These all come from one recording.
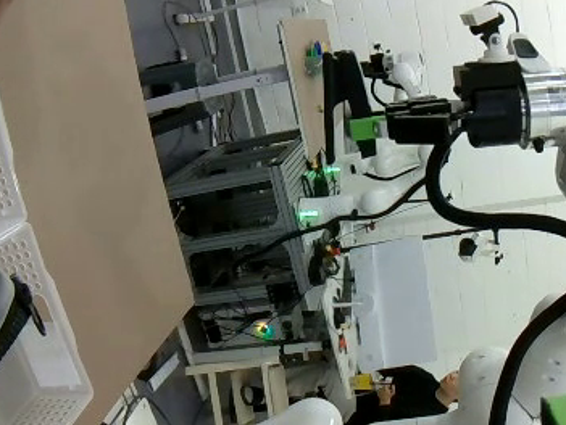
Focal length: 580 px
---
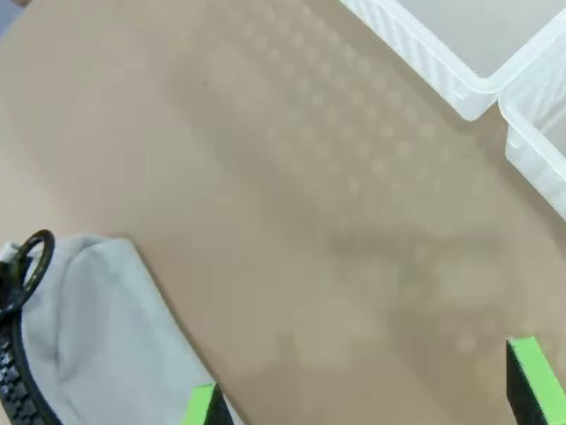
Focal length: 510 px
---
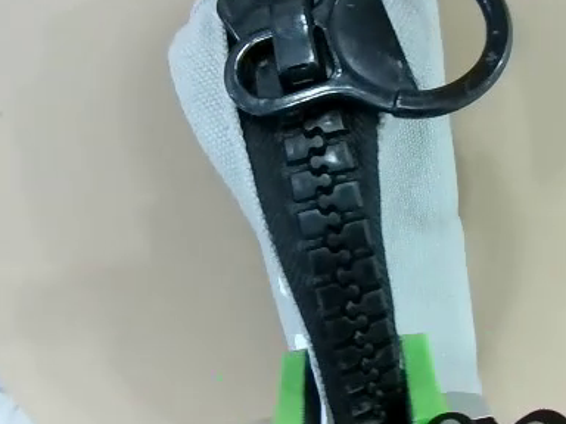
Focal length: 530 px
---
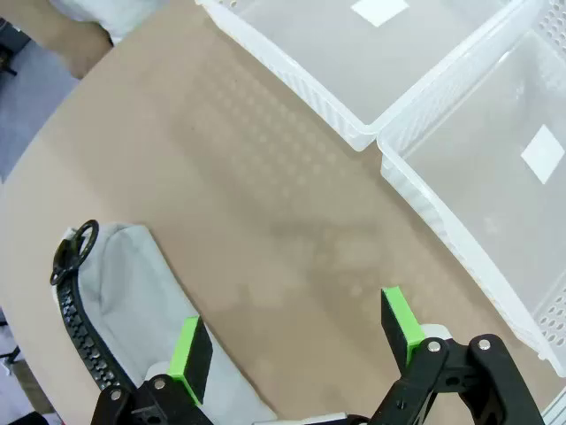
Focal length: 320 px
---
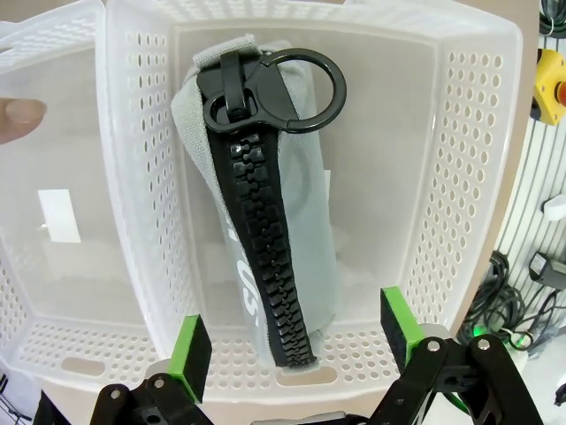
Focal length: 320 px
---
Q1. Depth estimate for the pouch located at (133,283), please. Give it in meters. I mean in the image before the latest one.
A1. Approximately 0.24 meters.

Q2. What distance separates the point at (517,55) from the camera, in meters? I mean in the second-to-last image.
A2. Approximately 0.23 meters.

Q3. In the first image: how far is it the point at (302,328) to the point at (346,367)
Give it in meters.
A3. Approximately 0.44 meters.

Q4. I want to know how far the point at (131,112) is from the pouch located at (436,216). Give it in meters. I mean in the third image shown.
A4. Approximately 0.12 meters.

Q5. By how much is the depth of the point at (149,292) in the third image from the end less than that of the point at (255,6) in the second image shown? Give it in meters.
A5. 0.05 meters.

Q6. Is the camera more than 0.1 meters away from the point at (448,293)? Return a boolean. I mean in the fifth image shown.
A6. True

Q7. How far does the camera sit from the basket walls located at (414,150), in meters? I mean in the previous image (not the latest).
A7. Approximately 0.24 meters.

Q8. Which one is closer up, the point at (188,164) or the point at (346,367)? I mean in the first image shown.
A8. The point at (346,367).

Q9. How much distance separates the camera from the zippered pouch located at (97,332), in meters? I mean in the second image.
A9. Approximately 0.24 meters.

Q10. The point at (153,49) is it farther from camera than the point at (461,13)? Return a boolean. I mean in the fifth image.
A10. True

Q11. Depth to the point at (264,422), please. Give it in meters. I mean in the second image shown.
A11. Approximately 0.25 meters.

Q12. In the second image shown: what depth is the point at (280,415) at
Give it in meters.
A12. Approximately 0.24 meters.

